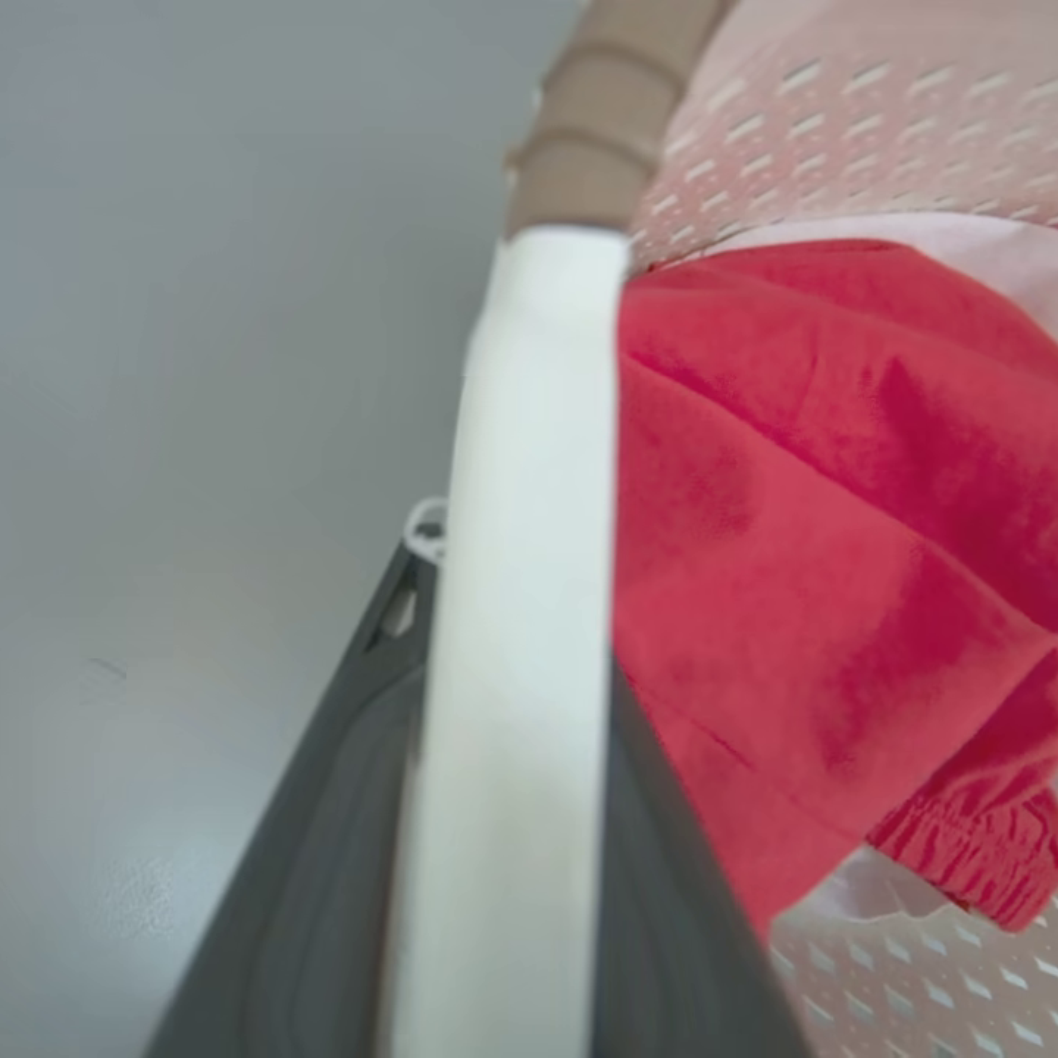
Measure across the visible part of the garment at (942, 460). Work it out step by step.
Actual size ≈ 14.0 cm
Endpoints: (931, 881), (949, 216)
Size in the image = √((949 − 931)² + (881 − 216)²) = 665 px
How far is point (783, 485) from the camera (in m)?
0.114
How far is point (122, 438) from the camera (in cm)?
17.2
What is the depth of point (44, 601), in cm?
17.5
